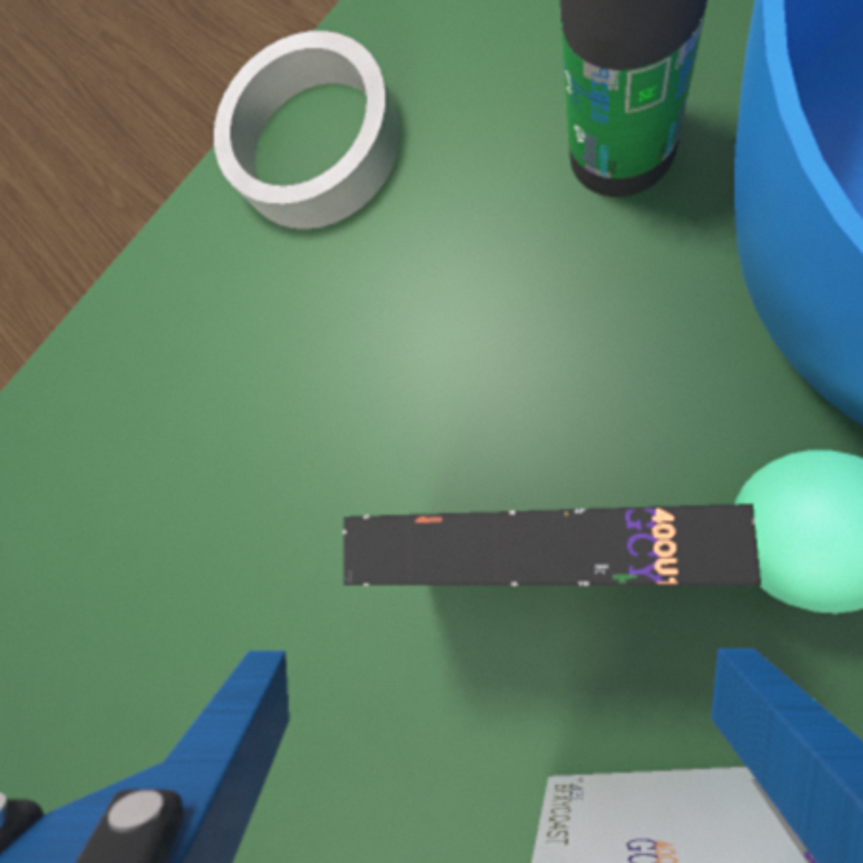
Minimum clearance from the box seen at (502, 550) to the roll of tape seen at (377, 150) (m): 0.17
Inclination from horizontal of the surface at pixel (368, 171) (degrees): 89
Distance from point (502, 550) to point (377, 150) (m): 0.22
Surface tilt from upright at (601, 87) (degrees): 0
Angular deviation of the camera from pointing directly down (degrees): 19
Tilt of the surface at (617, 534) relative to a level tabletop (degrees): 0
